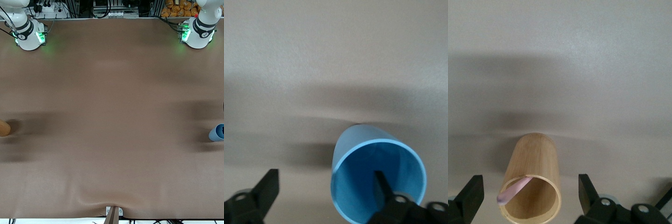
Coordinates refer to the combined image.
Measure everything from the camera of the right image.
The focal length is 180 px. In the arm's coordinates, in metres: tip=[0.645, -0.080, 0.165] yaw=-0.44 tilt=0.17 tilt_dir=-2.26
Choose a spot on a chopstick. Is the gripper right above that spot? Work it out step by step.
Chopstick: at (515, 189)
Going straight down, the gripper lands at: (540, 120)
Error right in the picture ≈ -0.025 m
Error up in the picture ≈ -0.044 m
Picture right, in the arm's axes = (cos(yaw), sin(yaw)) = (cos(-0.44), sin(-0.44)) = (0.905, -0.426)
Picture up, in the arm's axes = (-sin(yaw), cos(yaw)) = (0.426, 0.905)
Move = error right × picture right + error up × picture up = -0.025 × (0.905, -0.426) + (-0.044) × (0.426, 0.905) = (-0.041, -0.029) m
New position = tip + move = (0.645, -0.080) + (-0.041, -0.029) = (0.604, -0.109) m
Length of the move = √((-0.041)² + (-0.029)²) = 0.050 m
Lined up (within 0.02 m)? 0.050 ≥ 0.02, so no
